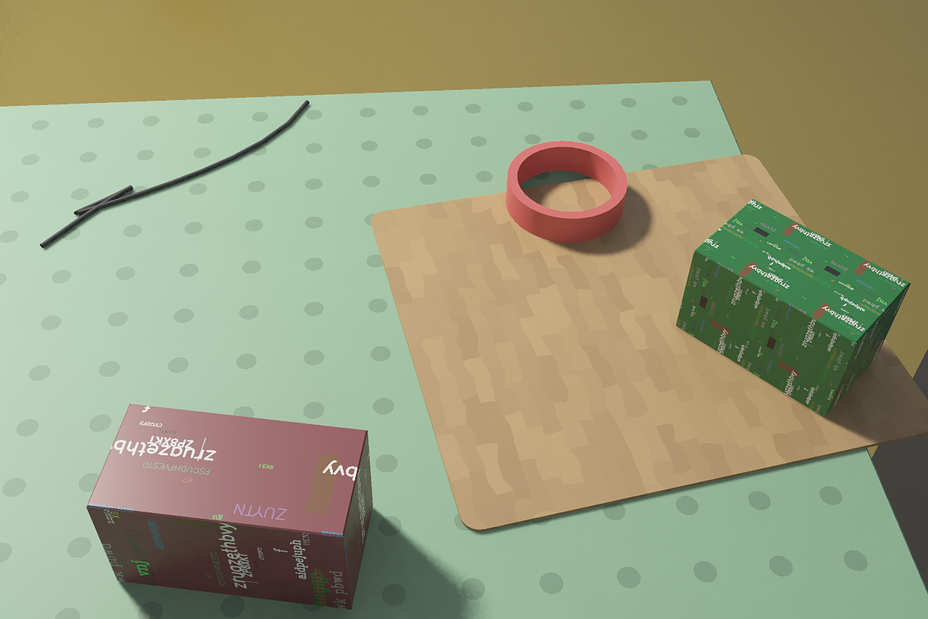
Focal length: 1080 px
[request] Find the depth of the box at (789, 305). Give it in centimeters.
[reply] 66.5
[request] camera to the spot at (361, 377) distance pls
Give it in centimeters.
[reply] 71.5
[request] Which is nearer to us in this shot, the spot at (603, 164) or the spot at (359, 493)?
[reply] spot at (359, 493)
